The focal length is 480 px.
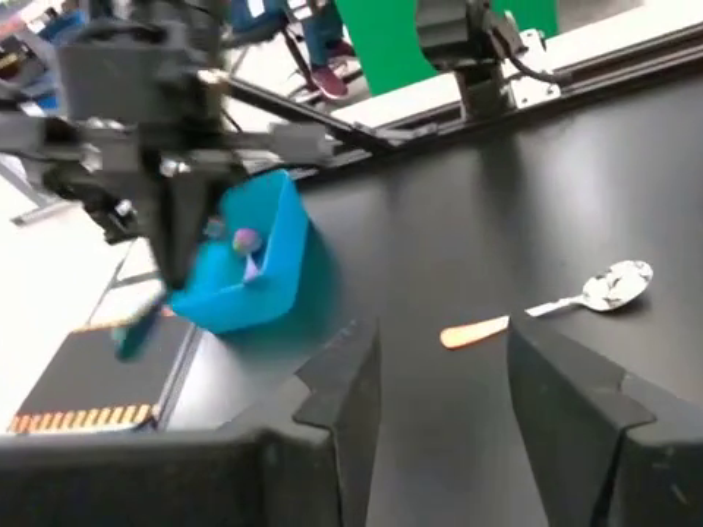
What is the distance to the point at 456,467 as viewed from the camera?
32.9 centimetres

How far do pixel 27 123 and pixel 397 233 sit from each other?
0.350 meters

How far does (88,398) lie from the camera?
6.225 feet

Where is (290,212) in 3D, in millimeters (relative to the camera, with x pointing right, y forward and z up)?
(-71, 580, 61)

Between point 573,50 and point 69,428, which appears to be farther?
point 69,428

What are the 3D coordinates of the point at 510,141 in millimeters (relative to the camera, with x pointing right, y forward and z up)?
(189, 549, 145)

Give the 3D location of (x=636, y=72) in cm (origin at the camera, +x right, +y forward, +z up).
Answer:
(32.9, 51.8, 22.1)

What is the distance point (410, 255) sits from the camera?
495mm

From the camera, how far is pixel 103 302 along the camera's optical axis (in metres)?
2.466

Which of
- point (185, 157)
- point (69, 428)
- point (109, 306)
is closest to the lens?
point (185, 157)

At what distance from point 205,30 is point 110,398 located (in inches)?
73.88

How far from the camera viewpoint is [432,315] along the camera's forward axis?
16.88 inches

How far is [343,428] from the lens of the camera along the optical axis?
6.4 centimetres

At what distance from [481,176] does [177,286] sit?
365mm

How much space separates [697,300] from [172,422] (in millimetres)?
480

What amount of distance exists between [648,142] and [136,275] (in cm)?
247.2

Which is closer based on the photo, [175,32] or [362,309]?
[175,32]

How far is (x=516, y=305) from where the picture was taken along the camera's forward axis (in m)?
0.394

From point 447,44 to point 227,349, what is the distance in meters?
0.401

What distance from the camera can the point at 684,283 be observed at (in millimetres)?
337

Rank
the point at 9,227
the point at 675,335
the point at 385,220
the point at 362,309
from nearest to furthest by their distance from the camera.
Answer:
the point at 675,335 → the point at 362,309 → the point at 385,220 → the point at 9,227

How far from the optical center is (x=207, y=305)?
503mm

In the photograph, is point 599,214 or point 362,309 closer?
point 599,214
